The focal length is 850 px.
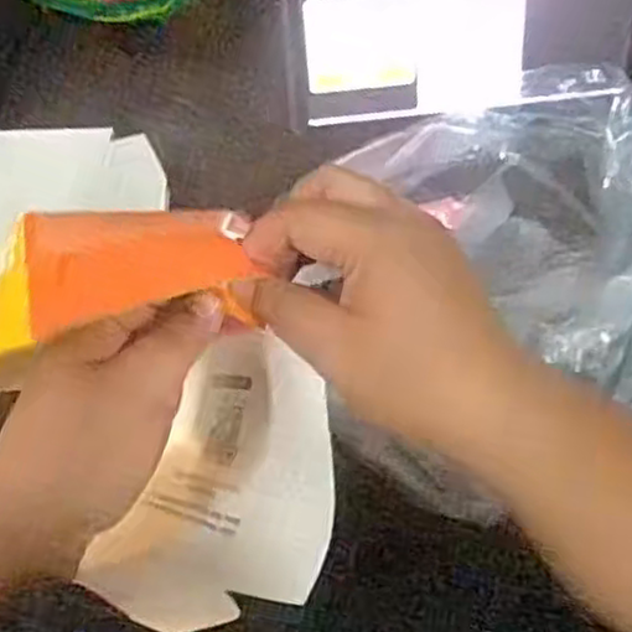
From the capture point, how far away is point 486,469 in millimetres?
302

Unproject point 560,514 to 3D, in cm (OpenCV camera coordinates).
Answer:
(8.5, 6.9, 29.8)

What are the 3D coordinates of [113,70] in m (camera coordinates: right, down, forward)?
(-0.150, -0.182, 0.629)

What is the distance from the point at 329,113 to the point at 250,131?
0.191ft

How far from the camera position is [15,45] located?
62.8 centimetres

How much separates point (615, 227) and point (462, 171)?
105 mm

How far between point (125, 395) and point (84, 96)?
388 mm

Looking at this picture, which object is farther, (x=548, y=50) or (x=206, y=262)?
(x=548, y=50)

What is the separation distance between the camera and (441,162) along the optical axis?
569 millimetres

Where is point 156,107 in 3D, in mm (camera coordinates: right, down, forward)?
(-118, -154, 629)

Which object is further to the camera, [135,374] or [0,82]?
[0,82]

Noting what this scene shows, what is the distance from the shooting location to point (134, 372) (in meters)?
0.311

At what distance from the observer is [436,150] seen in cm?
56.9

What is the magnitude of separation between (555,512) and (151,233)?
176 millimetres

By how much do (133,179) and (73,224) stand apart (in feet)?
0.964

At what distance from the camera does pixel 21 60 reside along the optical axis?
0.630m

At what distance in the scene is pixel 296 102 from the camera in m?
0.596

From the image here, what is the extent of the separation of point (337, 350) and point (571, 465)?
9.0 cm

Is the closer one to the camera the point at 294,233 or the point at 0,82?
the point at 294,233

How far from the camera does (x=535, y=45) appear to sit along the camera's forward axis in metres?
0.596

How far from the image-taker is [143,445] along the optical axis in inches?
12.41
